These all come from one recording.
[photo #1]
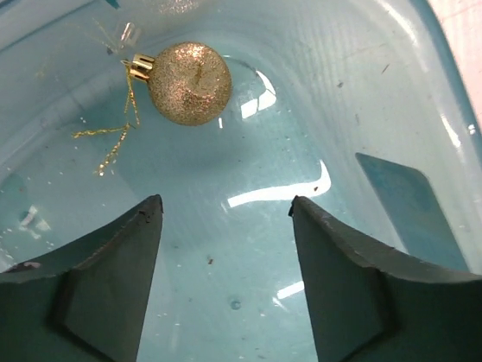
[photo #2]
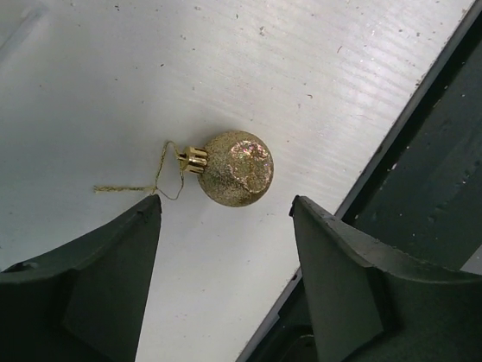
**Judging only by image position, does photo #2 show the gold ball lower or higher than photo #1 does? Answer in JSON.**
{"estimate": "lower"}

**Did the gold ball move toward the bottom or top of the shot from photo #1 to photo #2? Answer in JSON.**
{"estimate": "bottom"}

